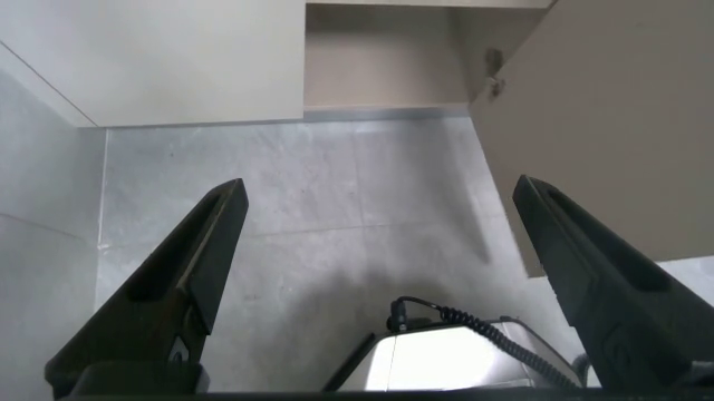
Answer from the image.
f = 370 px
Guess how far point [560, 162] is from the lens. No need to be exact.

24 inches.

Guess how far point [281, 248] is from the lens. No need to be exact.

32 inches.

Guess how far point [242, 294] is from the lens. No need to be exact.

30 inches.

